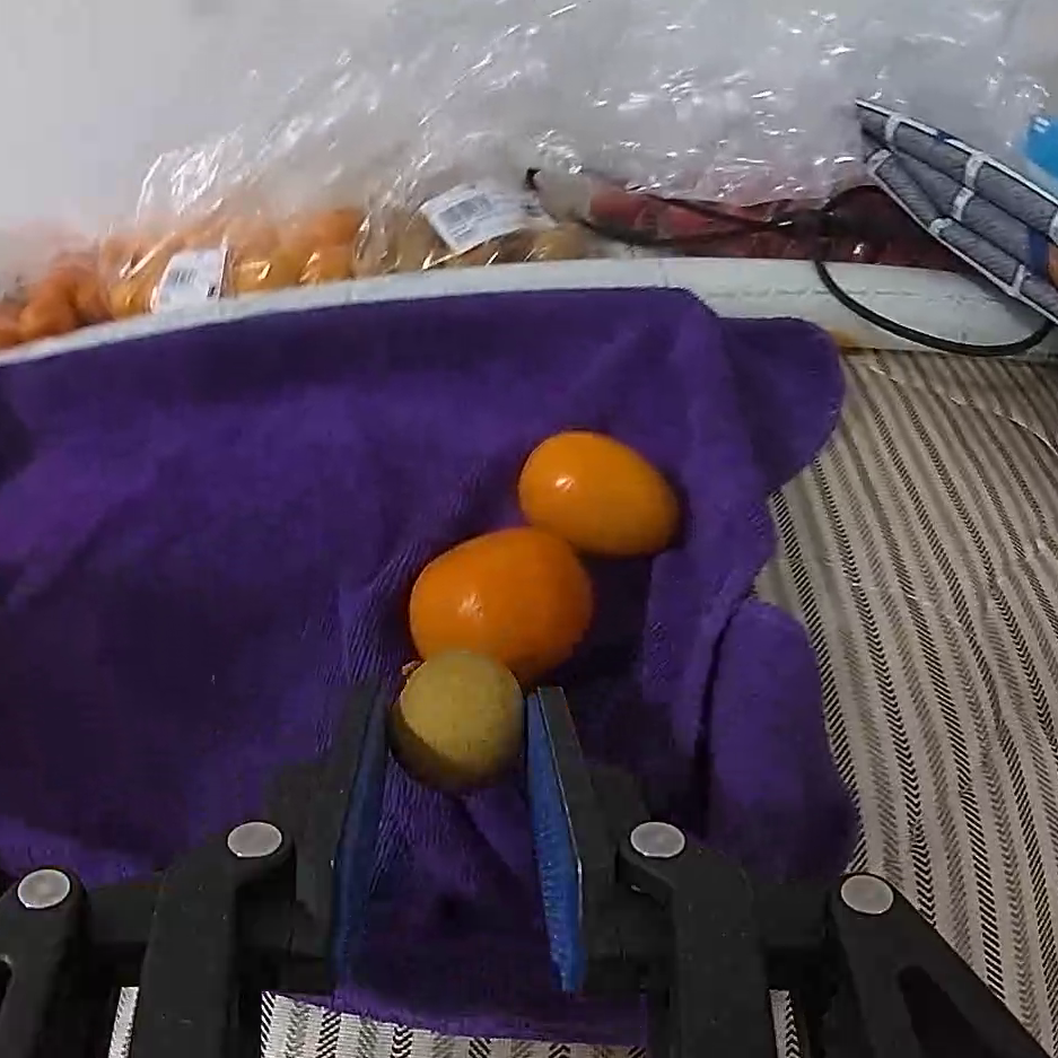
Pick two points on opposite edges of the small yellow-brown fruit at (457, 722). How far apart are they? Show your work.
True size: about 2.5 cm
Opposite edges: (457, 650), (457, 786)
Apparent size = 786 - 650 = 136 px
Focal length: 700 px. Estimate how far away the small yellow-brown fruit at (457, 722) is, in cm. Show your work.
Distance = focal length * true size / apparent size = 700 * 2.5 / 136 = 12.9 cm
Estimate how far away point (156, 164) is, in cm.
36.9
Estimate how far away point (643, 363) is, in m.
0.207
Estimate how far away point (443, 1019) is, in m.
0.103
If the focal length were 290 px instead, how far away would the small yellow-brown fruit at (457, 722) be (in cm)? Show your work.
Distance = focal length * true size / apparent size = 290 * 2.5 / 136 = 5.3 cm
